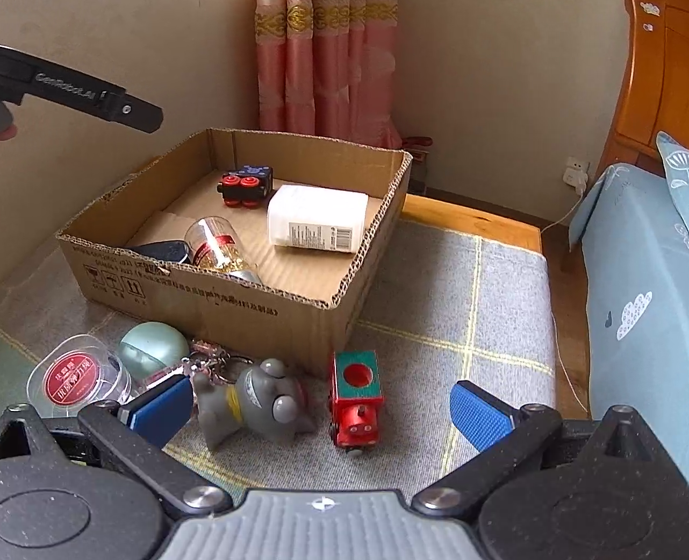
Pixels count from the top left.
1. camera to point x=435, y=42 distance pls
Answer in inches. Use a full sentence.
The z-distance from the camera to point x=435, y=42 is 44.5 inches.
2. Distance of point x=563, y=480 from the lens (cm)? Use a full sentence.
From the viewpoint of this photo, point x=563, y=480 is 5.5 centimetres away.
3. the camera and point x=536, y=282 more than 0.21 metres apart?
Yes.
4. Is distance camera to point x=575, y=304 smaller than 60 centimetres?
No.
